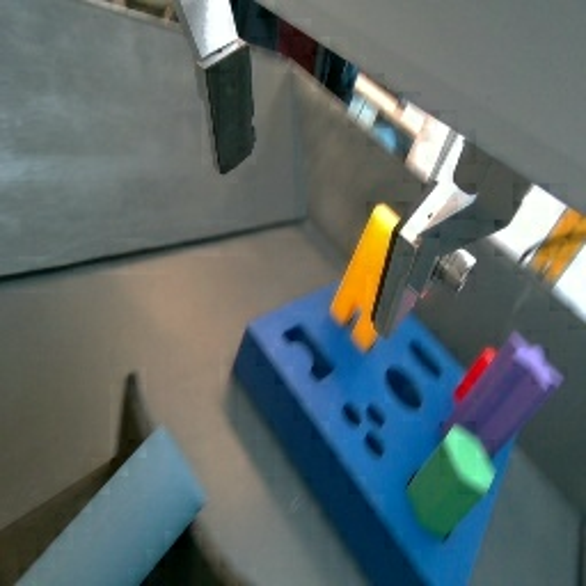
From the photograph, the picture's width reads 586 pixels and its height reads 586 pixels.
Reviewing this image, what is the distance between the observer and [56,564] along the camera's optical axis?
17.1cm

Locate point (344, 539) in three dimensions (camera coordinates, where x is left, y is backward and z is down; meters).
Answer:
(-0.048, -0.292, 0.152)

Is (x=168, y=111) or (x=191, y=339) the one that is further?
(x=168, y=111)

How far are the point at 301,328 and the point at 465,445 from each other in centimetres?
16.5

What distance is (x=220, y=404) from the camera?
1.079 ft

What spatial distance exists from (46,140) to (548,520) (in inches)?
24.42

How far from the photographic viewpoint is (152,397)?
304 millimetres

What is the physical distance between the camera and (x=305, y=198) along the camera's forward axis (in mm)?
621

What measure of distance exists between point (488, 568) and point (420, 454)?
0.116 meters

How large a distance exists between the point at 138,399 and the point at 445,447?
21.5cm

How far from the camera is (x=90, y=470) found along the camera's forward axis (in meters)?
0.250

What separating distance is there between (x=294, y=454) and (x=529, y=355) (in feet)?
0.666

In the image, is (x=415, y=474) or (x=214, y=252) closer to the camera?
(x=415, y=474)

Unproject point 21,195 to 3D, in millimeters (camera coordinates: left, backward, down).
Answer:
(241, -322, -66)

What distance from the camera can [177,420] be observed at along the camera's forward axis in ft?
0.987

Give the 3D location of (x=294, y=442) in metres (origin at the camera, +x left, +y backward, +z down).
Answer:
(-0.007, -0.314, 0.099)

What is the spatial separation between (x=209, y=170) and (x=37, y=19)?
20.7 cm

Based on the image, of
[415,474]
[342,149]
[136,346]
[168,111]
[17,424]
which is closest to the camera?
[17,424]

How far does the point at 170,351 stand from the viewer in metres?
0.342

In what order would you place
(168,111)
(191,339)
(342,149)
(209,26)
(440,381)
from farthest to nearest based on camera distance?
(342,149), (168,111), (440,381), (191,339), (209,26)

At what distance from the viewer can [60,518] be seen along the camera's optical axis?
221mm

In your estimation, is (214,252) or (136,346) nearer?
(136,346)

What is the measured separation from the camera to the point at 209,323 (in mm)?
384
